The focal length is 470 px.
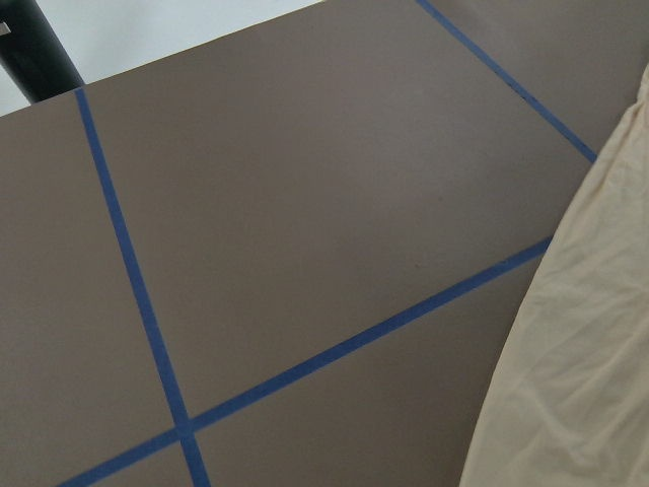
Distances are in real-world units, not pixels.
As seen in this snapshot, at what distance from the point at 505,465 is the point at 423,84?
0.358m

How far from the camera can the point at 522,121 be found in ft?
1.480

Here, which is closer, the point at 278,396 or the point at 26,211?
the point at 278,396

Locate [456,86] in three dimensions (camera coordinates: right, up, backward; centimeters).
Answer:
(13.4, 16.3, -48.1)

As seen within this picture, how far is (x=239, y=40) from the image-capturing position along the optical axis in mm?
544

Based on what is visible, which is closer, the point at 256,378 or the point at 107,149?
the point at 256,378

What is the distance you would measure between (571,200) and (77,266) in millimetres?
423

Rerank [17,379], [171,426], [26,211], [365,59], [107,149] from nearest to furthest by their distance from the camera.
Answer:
[171,426], [17,379], [26,211], [107,149], [365,59]

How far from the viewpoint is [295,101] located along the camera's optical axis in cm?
48.6

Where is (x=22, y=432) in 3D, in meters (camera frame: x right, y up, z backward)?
(-0.213, -0.131, -0.330)

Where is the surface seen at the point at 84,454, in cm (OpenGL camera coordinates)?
(-16.4, -14.2, -32.0)

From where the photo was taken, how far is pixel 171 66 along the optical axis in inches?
20.79

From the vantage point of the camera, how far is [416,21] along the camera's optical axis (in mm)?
540

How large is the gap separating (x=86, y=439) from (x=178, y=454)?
68 mm

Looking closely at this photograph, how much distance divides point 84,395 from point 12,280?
131mm

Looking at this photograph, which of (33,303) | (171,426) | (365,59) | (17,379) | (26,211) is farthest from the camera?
(365,59)

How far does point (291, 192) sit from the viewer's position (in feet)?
1.396

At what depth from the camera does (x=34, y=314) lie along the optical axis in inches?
14.91

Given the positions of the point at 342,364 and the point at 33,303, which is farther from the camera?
the point at 33,303

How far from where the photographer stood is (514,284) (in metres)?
0.365

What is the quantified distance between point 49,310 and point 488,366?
0.343 metres

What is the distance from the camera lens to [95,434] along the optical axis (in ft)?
1.071

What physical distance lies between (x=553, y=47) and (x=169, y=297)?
464mm
